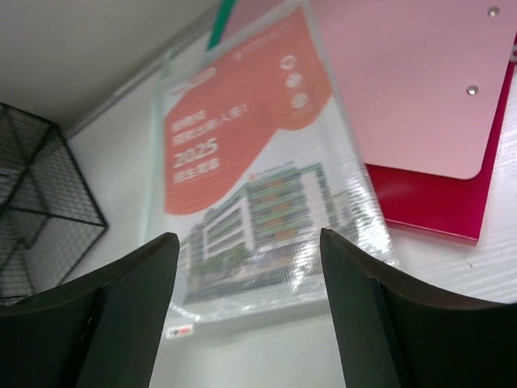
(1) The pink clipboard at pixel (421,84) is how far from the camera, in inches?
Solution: 10.3
